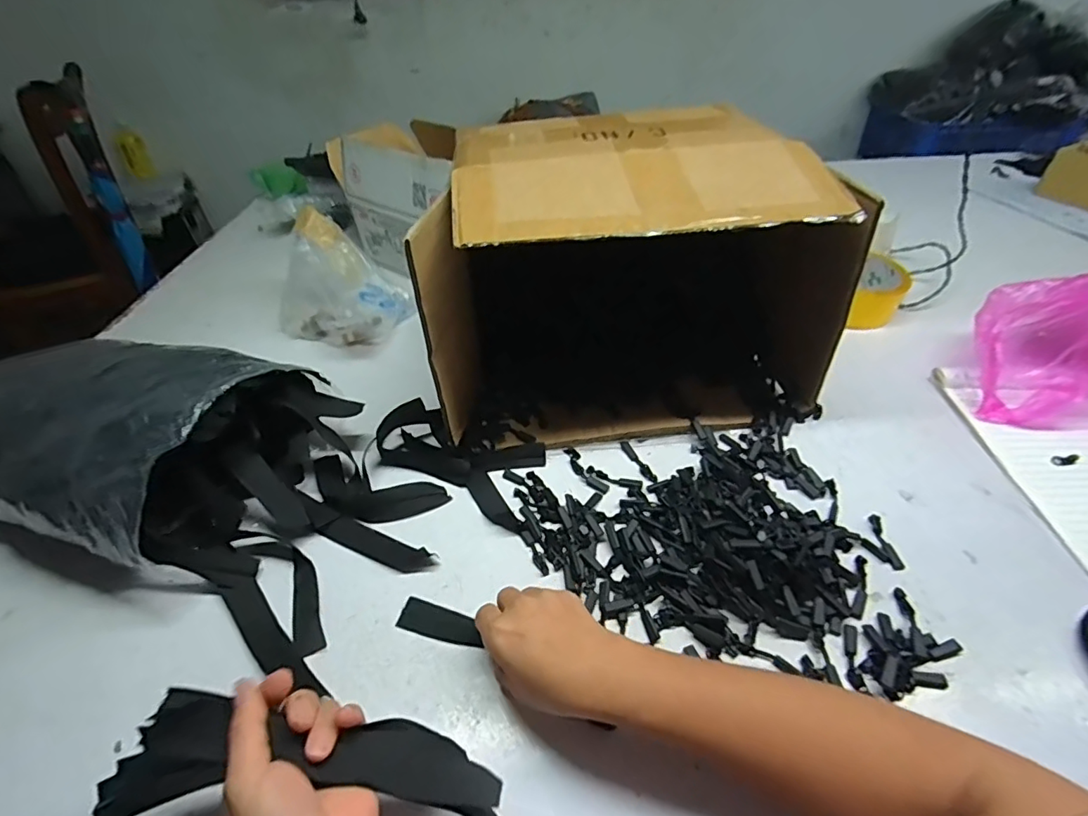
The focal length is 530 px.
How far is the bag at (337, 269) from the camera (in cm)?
74.9
